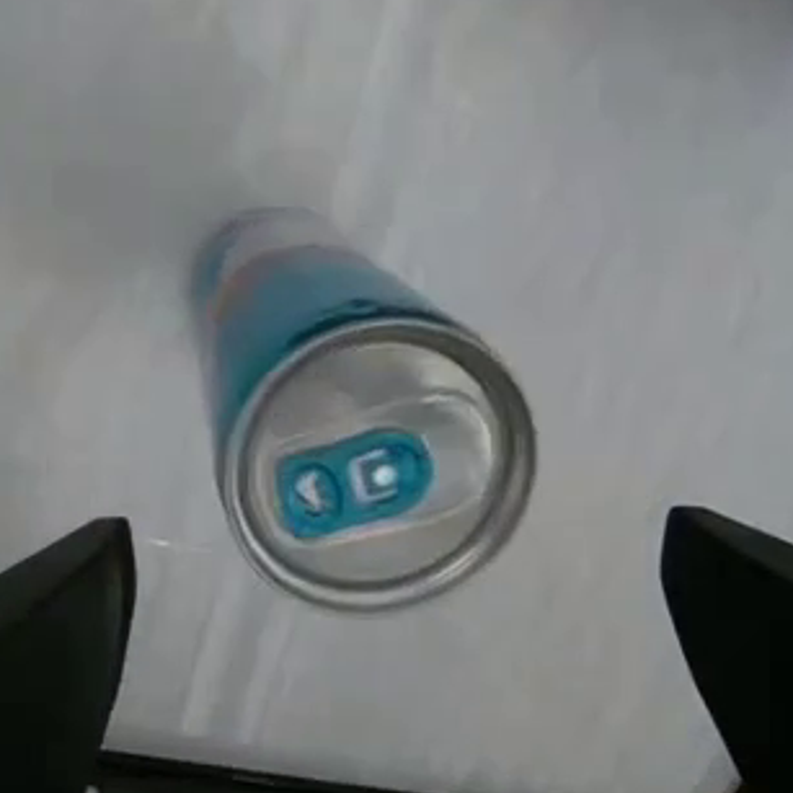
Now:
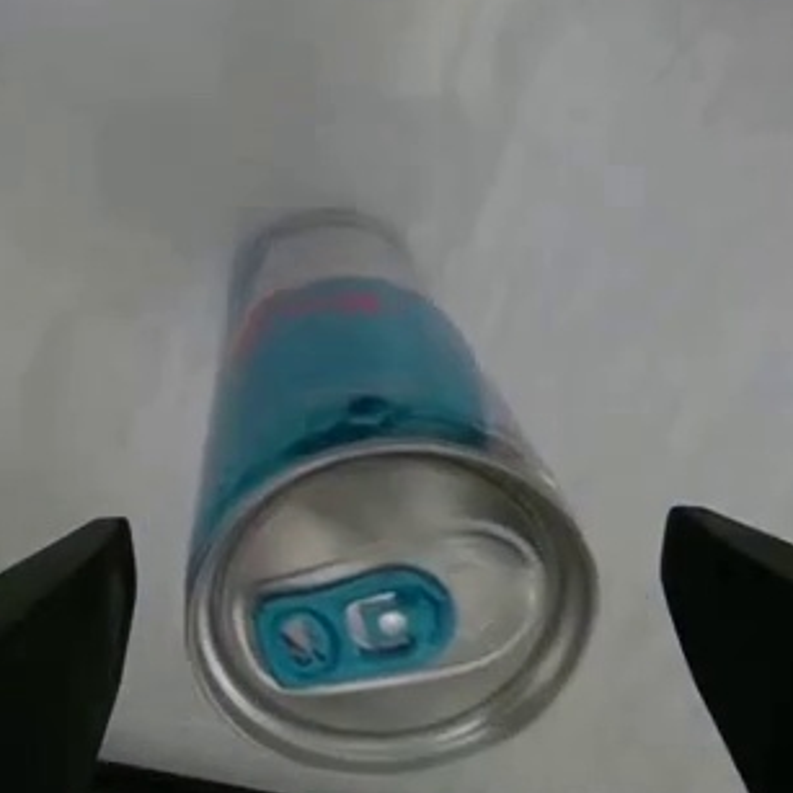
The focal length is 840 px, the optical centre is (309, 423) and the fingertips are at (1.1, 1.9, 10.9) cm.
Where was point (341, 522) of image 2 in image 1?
[342, 391]
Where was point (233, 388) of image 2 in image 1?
[225, 329]
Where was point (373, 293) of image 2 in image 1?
[332, 252]
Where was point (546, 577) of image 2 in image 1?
[499, 435]
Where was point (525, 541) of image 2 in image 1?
[481, 406]
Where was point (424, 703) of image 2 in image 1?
[409, 551]
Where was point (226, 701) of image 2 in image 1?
[255, 555]
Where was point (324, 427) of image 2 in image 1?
[324, 318]
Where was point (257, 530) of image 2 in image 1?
[276, 401]
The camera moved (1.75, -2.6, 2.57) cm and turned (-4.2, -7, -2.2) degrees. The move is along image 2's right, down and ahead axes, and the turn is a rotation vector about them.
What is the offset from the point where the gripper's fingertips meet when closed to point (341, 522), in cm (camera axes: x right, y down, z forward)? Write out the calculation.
Match in image 1: (342, 391)
Lens distortion: small
With the camera's turn undone = (342, 391) rotated by (4.2, 7, 2.2) degrees = (449, 332)
Shift in y = 332 - 522 = -190 px
Pixels from centre = 332 - 423 = -91 px
Depth = (focal length * move down - pixels from centre * move ahead) / shift = (840 * (-2.6) - (-91) * 2.57) / (-190) = (-2184 - (-233.87)) / (-190) = -1950.13 / (-190) = 10.3 cm
Right of the camera = (x - centre x) * depth / focal length = (341 - 309) * 10.3 / 840 = 0.4 cm
Down from the camera = (y - centre y) * depth / focal length = (522 - 423) * 10.3 / 840 = 1.2 cm
From the fingertips = (right, down, depth) - fingertips = (0.4, 1.2, 10.3) - (1.1, 1.9, 10.9) = (-0.7, -0.7, -0.6) cm
Would the fingertips close on that exact spot? yes
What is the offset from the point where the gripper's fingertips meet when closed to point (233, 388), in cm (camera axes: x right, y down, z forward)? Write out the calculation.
Match in image 1: (225, 329)
Lens distortion: small
With the camera's turn undone = (225, 329) rotated by (4.2, 7, 2.2) degrees = (332, 265)
Shift in y = 265 - 388 = -123 px
Pixels from centre = 265 - 423 = -158 px
Depth = (focal length * move down - pixels from centre * move ahead) / shift = (840 * (-2.6) - (-158) * 2.57) / (-123) = (-2184 - (-406.06)) / (-123) = -1777.94 / (-123) = 14.5 cm
Right of the camera = (x - centre x) * depth / focal length = (233 - 309) * 14.5 / 840 = -1.3 cm
Down from the camera = (y - centre y) * depth / focal length = (388 - 423) * 14.5 / 840 = -0.6 cm
From the fingertips = (right, down, depth) - fingertips = (-1.3, -0.6, 14.5) - (1.1, 1.9, 10.9) = (-2.4, -2.5, 3.6) cm
Would the fingertips close on that exact spot? no
